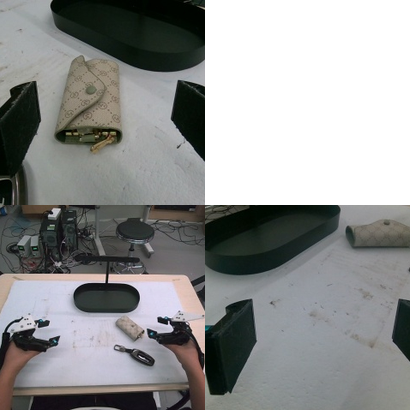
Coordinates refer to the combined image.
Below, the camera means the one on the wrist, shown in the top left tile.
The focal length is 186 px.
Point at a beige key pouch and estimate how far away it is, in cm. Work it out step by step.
Pixel: (90, 102)
Endpoints: (62, 98), (119, 110)
Span in pixels = √((119 - 62)² + (110 - 98)²) = 58 px
True span ≈ 5.9 cm
Distance = focal length × true span / span in pixels = 186 × 5.9 / 58 = 18.9 cm
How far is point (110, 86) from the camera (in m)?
0.199
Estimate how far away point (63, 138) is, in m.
0.183
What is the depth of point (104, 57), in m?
0.271
